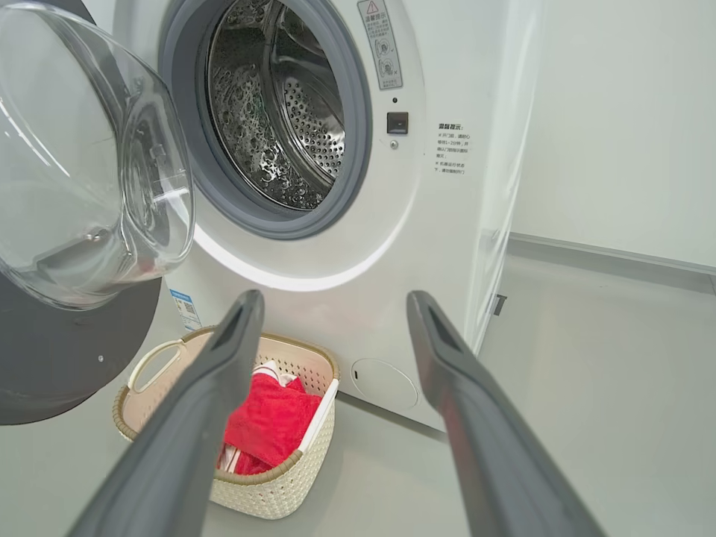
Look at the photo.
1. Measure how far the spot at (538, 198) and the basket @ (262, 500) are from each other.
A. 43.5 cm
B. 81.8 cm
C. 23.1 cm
B
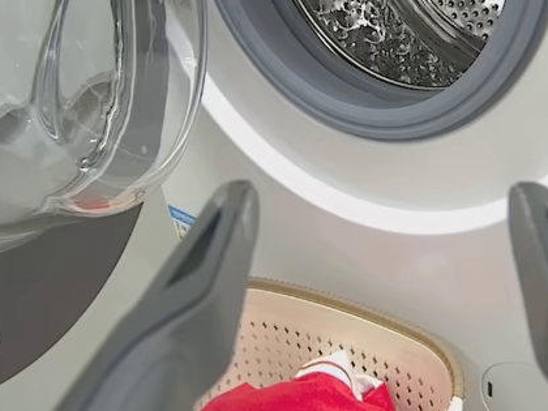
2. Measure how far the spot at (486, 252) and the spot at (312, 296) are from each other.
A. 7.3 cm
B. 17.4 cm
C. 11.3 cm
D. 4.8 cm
B
